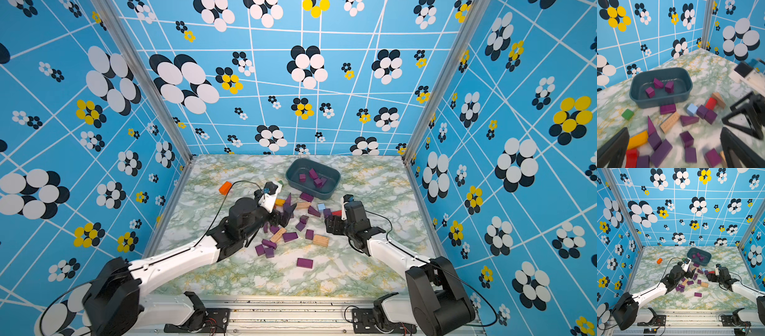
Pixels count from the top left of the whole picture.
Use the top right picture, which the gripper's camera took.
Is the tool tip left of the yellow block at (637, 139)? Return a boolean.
false
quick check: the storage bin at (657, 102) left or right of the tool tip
left
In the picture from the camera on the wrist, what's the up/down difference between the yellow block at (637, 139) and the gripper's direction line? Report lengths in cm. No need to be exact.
down 20
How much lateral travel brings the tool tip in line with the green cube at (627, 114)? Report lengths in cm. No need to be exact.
left 16
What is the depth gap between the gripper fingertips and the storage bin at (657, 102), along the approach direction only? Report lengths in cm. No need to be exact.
21
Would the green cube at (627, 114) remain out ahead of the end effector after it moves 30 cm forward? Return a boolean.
false
